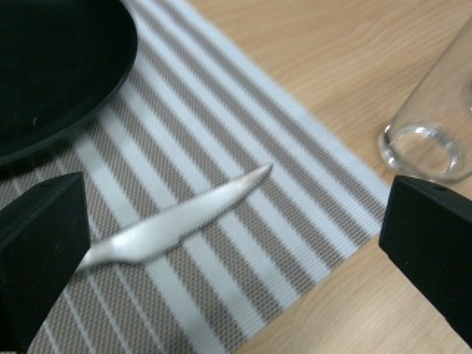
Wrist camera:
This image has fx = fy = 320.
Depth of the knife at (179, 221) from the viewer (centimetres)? 17.4
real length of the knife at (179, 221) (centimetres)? 10.4
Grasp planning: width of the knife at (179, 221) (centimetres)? 1.9
